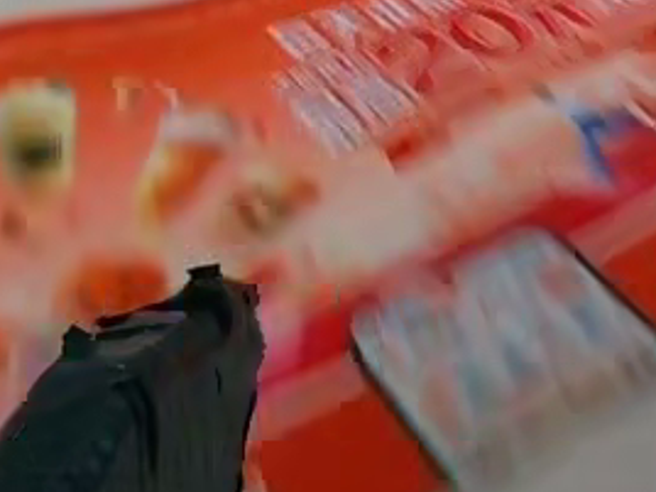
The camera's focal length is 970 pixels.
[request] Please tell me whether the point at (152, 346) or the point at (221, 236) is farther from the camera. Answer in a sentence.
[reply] I'd go with the point at (221, 236).
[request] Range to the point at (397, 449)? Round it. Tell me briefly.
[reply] Maybe 18 cm.
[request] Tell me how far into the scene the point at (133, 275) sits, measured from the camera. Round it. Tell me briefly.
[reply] Looks like 22 cm.
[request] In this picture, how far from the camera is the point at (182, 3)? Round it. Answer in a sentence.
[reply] The camera is 30 cm from the point at (182, 3).
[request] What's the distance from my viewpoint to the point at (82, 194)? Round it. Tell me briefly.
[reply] Maybe 24 cm.
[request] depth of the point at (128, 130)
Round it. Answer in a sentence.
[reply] I'd estimate 25 cm.
